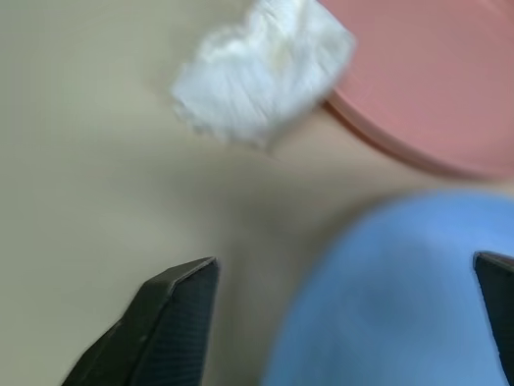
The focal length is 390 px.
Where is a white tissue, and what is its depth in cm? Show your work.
Position in the image: (258, 74)
Opposite edges: (229, 27), (299, 116)
Apparent size = sqrt((299 - 229)^2 + (116 - 27)^2) = 113 px
Physical size: about 4.7 cm
Depth = focal length * physical size / apparent size = 390 * 4.7 / 113 = 16.2 cm
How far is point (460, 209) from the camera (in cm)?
18.0
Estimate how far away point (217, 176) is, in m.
0.165
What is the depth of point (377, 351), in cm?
14.2
